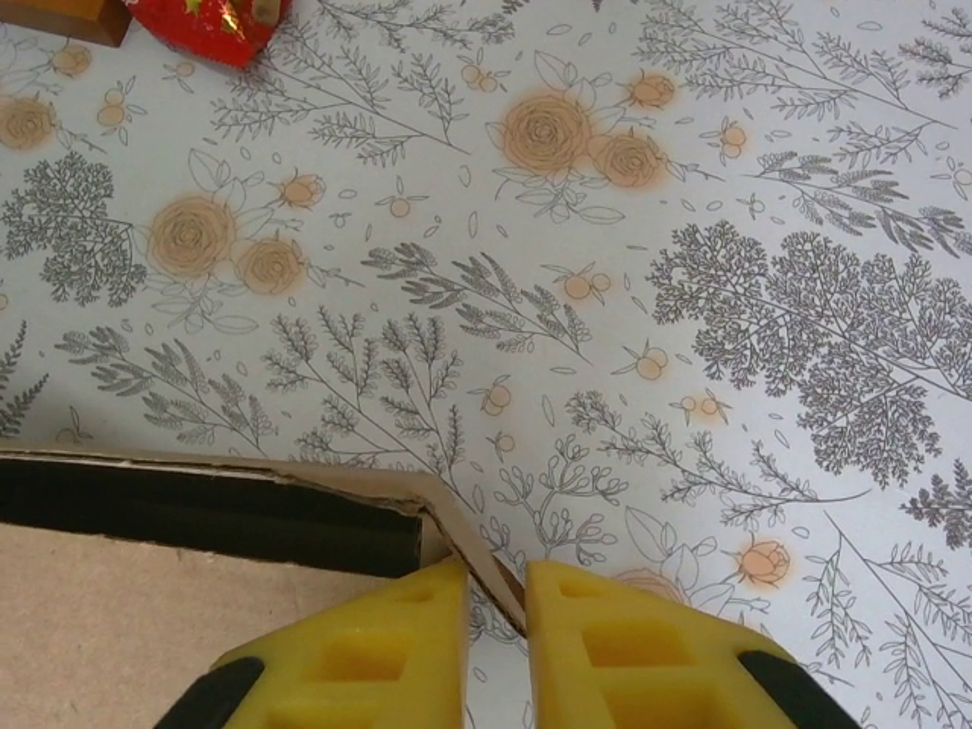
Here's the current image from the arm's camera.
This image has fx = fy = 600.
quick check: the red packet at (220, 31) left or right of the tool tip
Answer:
left
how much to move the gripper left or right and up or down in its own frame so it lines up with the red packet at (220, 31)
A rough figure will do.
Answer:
left by 12 centimetres; up by 10 centimetres
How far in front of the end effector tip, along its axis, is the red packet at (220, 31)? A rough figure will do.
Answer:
about 24 centimetres
